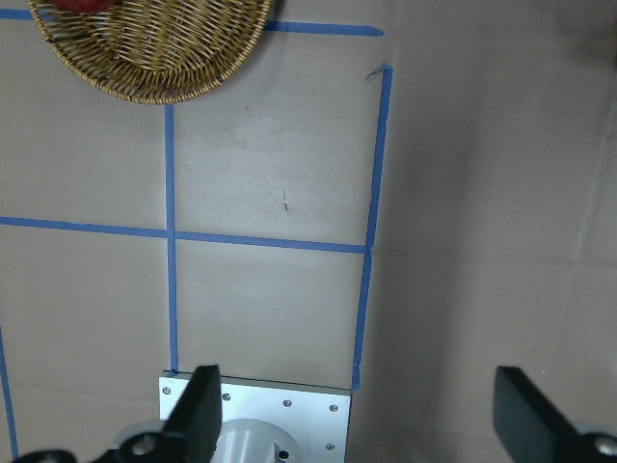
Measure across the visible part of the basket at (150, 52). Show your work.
Physical size ≈ 18.8 cm
Edges: (55, 52), (249, 52)
Size in pixels = 249 - 55 = 194 px
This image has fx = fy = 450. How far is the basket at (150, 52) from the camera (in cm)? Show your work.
Depth = focal length × physical size / size in pixels = 450 × 18.8 / 194 = 43.6 cm
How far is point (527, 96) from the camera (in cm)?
45.2
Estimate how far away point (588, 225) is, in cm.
48.1
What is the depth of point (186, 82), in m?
0.449
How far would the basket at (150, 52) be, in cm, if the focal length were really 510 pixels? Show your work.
Depth = focal length × physical size / size in pixels = 510 × 18.8 / 194 = 49.4 cm
